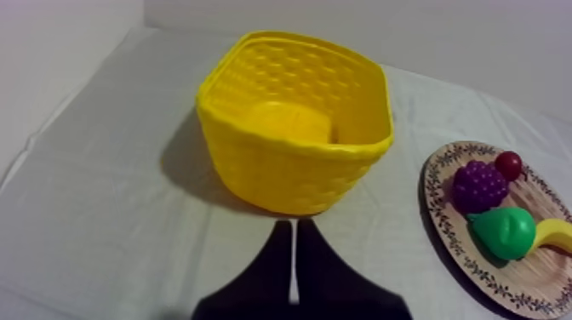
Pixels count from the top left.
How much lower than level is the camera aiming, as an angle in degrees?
43

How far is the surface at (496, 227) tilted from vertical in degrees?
15

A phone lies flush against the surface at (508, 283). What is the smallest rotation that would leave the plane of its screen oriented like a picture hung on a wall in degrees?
80

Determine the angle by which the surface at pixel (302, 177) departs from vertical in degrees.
8

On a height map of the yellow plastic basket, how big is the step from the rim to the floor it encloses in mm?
113

